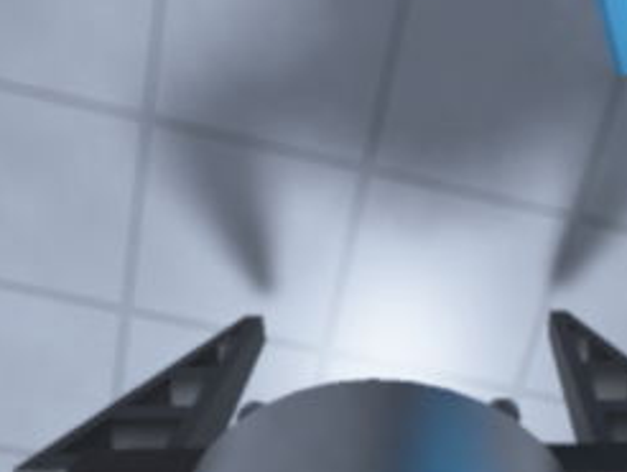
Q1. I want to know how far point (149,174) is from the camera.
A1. 5.8 in

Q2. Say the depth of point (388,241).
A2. 5.6 in

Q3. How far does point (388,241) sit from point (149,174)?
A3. 2.2 in

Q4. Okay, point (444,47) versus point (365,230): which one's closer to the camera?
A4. point (444,47)

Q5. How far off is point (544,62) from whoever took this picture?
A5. 4.6 in

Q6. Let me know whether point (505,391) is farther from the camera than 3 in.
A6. yes

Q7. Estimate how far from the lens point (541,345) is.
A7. 5.7 in

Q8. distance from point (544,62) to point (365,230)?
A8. 2.2 in

